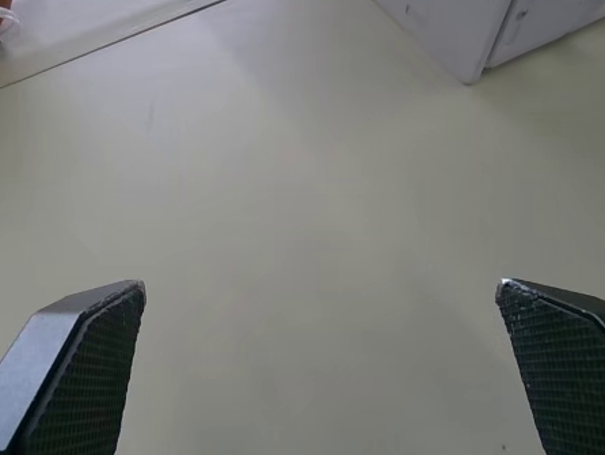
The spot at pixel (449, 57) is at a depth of 0.260 meters.
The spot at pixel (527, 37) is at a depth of 0.250 meters.
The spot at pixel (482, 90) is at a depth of 0.260 meters.
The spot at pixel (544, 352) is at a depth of 0.090 meters.
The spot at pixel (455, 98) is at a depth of 0.258 meters.
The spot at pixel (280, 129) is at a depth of 0.248 meters.
